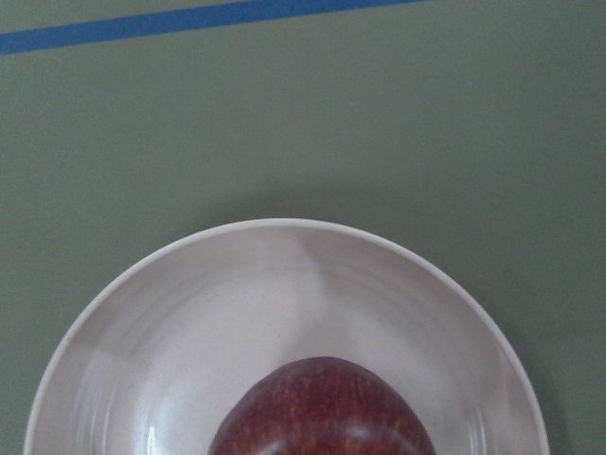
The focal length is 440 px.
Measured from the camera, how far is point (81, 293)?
200mm

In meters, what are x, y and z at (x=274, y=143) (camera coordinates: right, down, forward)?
(-0.013, -0.039, 0.198)

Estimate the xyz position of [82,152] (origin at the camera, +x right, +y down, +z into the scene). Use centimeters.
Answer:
(-10.1, -3.5, 20.1)

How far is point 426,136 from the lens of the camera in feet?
0.640

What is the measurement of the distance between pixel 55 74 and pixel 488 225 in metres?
0.208

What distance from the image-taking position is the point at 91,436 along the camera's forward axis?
0.188m

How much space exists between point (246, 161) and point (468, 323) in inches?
4.55

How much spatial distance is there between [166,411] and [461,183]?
16.4 cm

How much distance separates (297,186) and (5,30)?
15.6 cm

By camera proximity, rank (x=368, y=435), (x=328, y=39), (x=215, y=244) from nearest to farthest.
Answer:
(x=368, y=435) → (x=215, y=244) → (x=328, y=39)

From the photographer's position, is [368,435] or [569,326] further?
[569,326]

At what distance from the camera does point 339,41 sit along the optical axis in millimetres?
197

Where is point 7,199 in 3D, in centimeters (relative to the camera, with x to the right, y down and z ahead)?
(-13.7, -1.4, 20.2)

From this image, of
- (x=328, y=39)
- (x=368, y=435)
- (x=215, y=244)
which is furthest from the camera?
(x=328, y=39)

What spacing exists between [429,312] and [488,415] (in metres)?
0.048

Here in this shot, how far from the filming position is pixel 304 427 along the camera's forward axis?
132mm

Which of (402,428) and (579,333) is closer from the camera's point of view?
(402,428)

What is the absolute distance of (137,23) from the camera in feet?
0.661

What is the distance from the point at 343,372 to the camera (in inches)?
5.97

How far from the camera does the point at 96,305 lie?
17.1 cm

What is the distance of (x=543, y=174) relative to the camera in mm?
192

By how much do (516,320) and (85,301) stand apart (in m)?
0.193

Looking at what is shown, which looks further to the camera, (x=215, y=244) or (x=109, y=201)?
(x=109, y=201)
